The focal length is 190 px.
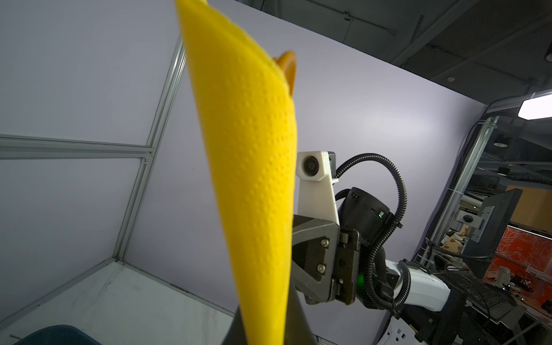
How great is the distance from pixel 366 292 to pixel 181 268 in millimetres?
700

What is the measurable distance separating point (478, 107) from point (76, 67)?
1.116 m

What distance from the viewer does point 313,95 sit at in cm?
65.6

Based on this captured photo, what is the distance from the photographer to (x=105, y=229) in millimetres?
643

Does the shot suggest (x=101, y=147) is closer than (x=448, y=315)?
No

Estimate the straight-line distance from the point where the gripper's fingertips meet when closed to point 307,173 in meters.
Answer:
0.147

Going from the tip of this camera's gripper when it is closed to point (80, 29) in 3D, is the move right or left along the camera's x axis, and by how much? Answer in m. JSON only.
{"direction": "left", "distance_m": 0.389}

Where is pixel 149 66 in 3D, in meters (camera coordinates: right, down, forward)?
(-0.368, -0.295, 0.588)

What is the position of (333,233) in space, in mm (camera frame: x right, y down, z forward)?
(62, 59, 192)

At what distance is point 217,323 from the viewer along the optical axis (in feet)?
2.039

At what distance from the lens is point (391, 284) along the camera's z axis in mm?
284

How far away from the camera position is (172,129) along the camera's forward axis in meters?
0.702

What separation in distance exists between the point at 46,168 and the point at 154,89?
0.347 m

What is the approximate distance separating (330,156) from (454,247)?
0.730 meters

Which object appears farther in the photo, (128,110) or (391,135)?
(391,135)

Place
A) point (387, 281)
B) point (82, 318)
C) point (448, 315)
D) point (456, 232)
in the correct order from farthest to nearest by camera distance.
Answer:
1. point (456, 232)
2. point (82, 318)
3. point (448, 315)
4. point (387, 281)

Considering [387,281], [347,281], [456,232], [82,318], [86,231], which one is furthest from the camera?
[456,232]

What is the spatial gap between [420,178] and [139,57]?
3.090ft

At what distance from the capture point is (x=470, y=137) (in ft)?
2.090

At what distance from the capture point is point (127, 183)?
66.6cm

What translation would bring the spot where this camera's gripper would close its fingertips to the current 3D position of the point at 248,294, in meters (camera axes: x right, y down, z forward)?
(-0.006, -0.018, -0.039)

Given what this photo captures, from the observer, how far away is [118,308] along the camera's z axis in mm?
546

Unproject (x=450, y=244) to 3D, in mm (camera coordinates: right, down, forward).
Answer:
(602, 233, 647)

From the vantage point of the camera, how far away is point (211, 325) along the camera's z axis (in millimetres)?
606

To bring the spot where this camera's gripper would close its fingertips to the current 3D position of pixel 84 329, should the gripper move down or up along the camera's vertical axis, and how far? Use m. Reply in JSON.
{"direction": "down", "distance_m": 0.312}

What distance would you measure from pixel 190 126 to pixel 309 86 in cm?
43.7

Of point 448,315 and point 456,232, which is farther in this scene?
point 456,232
